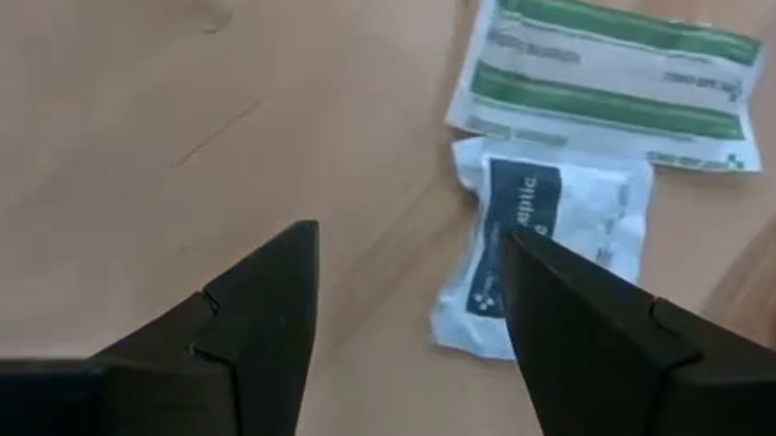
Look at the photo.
Operator: What's the left-right and up-down distance between where the gripper is pointing and the pale green-striped strip packet seen at [610, 79]? A rough figure will do.
Robot: Right: 5 centimetres, then up: 3 centimetres.
Operator: Where's the small white squarish packet seen at [592, 206] relative to the claw, left or right?
Robot: Right.
Operator: How far should the end effector advance along its axis to be level with the pale green-striped strip packet seen at [610, 79]? A rough figure will do.
Robot: 4 centimetres.
Operator: how far ahead along the gripper direction is the small white squarish packet seen at [592, 206]
A rough figure will do.
Robot: 3 centimetres.
